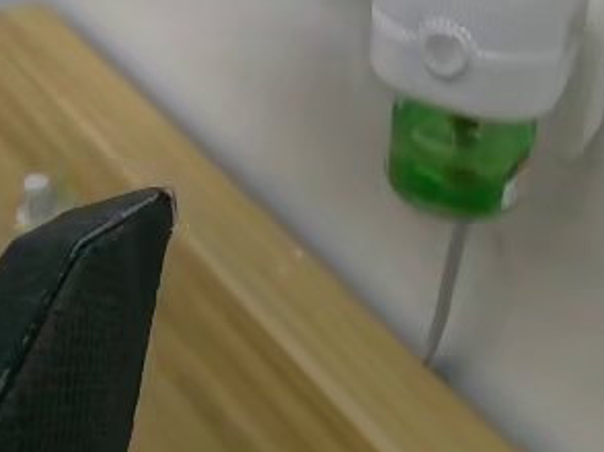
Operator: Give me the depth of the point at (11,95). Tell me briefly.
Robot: Depth: 24.2 inches.
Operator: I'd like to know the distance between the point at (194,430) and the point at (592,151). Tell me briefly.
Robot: 9.0 inches or so.
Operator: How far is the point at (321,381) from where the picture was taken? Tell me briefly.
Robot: The point at (321,381) sits about 17.0 inches away.
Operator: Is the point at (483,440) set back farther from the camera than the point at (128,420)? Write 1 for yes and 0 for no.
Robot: 1
